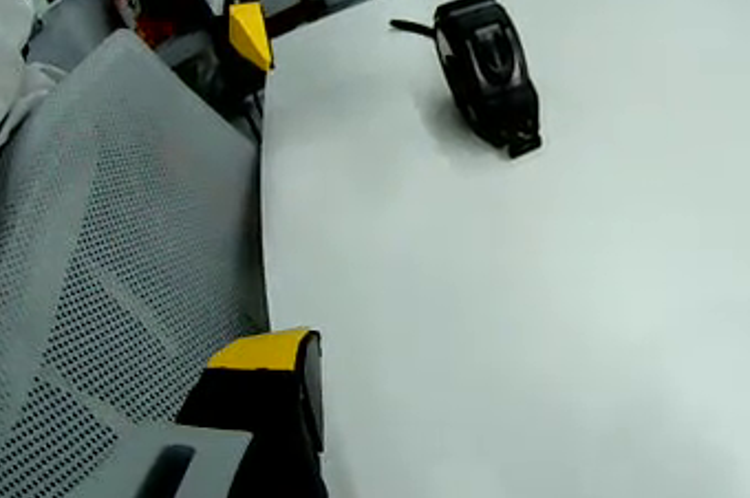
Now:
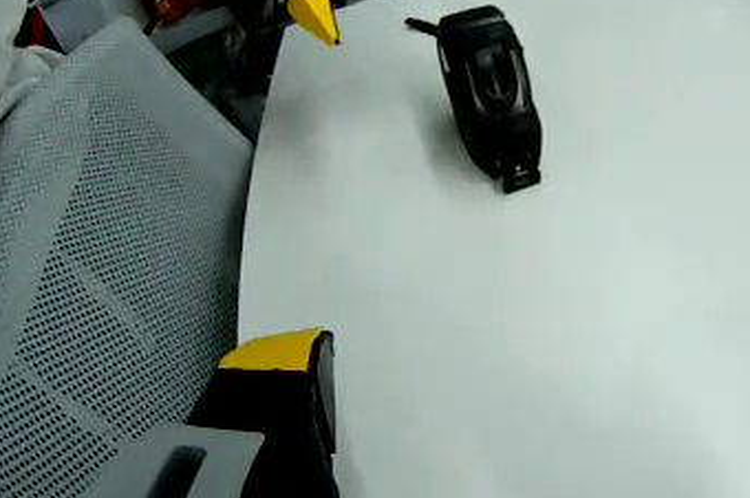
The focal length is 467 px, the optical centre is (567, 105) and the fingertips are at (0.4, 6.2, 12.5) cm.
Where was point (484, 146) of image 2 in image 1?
[487, 118]
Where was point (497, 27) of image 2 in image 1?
[490, 10]
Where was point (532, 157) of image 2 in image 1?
[532, 124]
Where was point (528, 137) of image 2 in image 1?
[527, 106]
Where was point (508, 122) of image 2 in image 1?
[507, 93]
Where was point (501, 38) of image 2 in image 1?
[496, 19]
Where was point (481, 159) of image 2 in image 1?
[485, 131]
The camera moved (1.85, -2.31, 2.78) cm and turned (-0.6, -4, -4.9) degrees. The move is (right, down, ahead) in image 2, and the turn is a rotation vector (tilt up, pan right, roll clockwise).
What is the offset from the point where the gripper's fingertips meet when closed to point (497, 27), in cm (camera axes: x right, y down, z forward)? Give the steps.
Match in image 1: (490, 10)
Lens distortion: small
With the camera's turn undone = (490, 10) rotated by (0.6, 4, 4.9) degrees = (532, 1)
Disparity in x = 532 - 497 = 35 px
Pixels from centre = 532 - 567 = -35 px
Depth = (focal length × move right - pixels from centre × move ahead) / disparity = (467 × 1.85 - (-35) × 2.78) / 35 = (863.95 - (-97.3)) / 35 = 961.25 / 35 = 27.5 cm
Right of the camera = (x - centre x) × depth / focal length = (497 - 567) × 27.5 / 467 = -4.1 cm
Down from the camera = (y - centre y) × depth / focal length = (27 - 105) × 27.5 / 467 = -4.6 cm
From the fingertips = (right, down, depth) - fingertips = (-4.1, -4.6, 27.5) - (0.4, 6.2, 12.5) = (-4.5, -10.8, 15.0) cm
Between the fingers? no
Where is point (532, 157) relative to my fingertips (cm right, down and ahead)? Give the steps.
Match in image 1: (532, 124)
Lens distortion: small
With the camera's turn undone = (532, 124) rotated by (0.6, 4, 4.9) degrees = (563, 117)
Disparity in y = 117 - 157 = -40 px
Pixels from centre = 117 - 105 = 12 px
Depth = (focal length × move down - pixels from centre × move ahead) / disparity = (467 × (-2.31) - 12 × 2.78) / (-40) = (-1078.77 - 33.36) / (-40) = -1112.13 / (-40) = 27.8 cm
Right of the camera = (x - centre x) × depth / focal length = (532 - 567) × 27.8 / 467 = -2.1 cm
Down from the camera = (y - centre y) × depth / focal length = (157 - 105) × 27.8 / 467 = 3.1 cm
From the fingertips = (right, down, depth) - fingertips = (-2.1, 3.1, 27.8) - (0.4, 6.2, 12.5) = (-2.5, -3.1, 15.3) cm
Between the fingers? no
